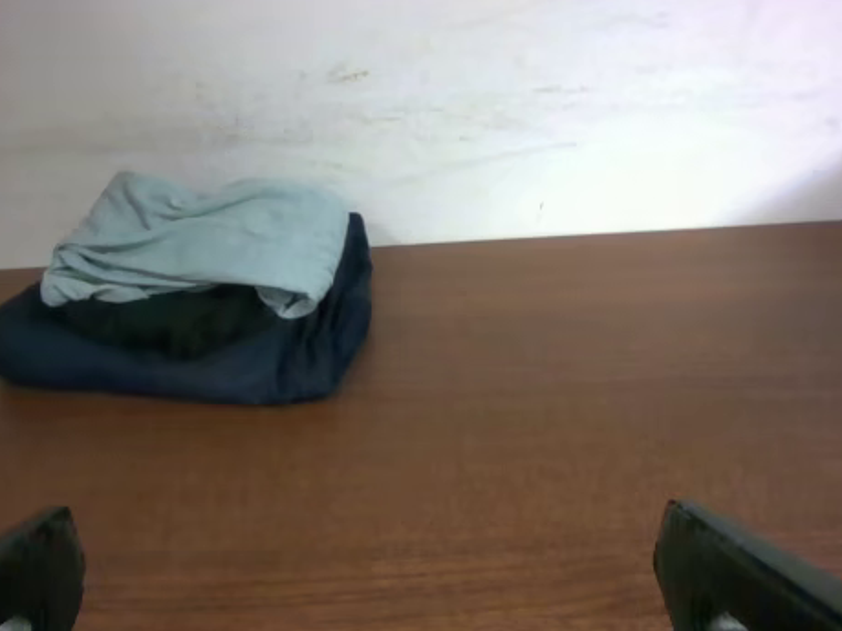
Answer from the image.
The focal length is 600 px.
Input: Tell me which way, left or right, the TCP should go for the dark blue garment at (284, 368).
Output: left
Input: How far does the TCP still need to travel forward to reach the level of the dark blue garment (cm)?
Output: about 27.4 centimeters
